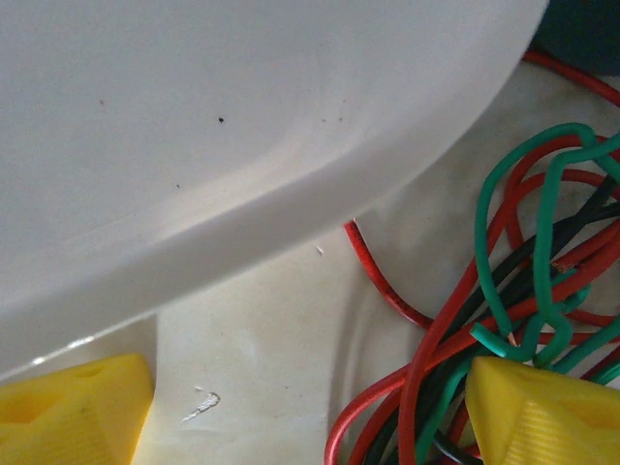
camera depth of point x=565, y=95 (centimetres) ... 11.2
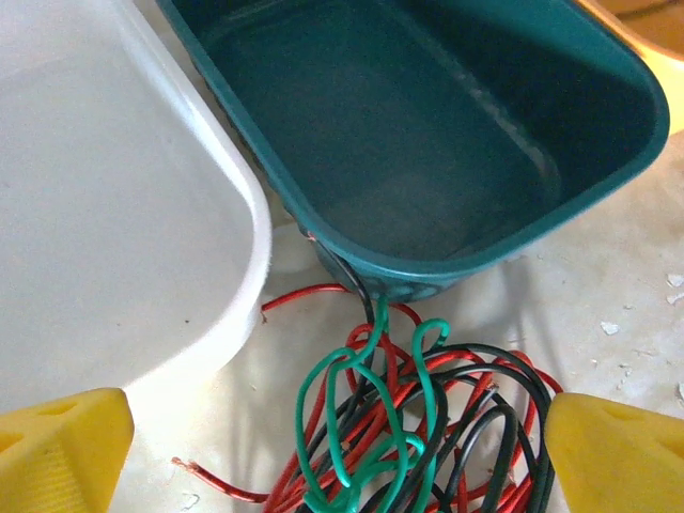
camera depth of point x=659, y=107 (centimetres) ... 16.7
